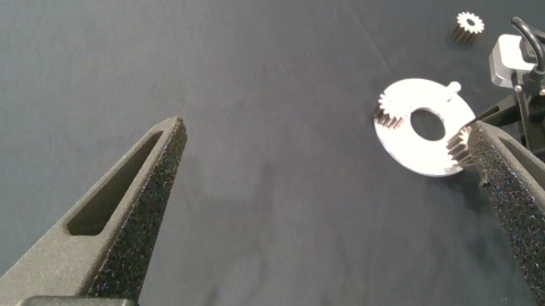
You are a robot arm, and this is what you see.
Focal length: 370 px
Tell me if the disc at 423,153 is farther away than the spot at 283,10. Answer yes or no.
Answer: no
Quick one: depth of the spot at 51,140, in centimeters? Roughly is fine. Reply in plain English.
Answer: 41 centimeters or so.
i need the depth for the spot at 233,272
[centimeters] Roughly is fine. Reply in plain English.
Answer: The camera is 36 centimeters from the spot at 233,272.
Which is the far one, the spot at 205,282 or the spot at 499,146? Reply in plain English.
Answer: That would be the spot at 205,282.
Less than 20 centimeters from the camera: is that where the spot at 186,22 is? Answer yes or no.
Answer: no
Quick one: depth of the spot at 354,67, in centimeters? Roughly is fine. Reply in plain English.
Answer: I'd estimate 49 centimeters.
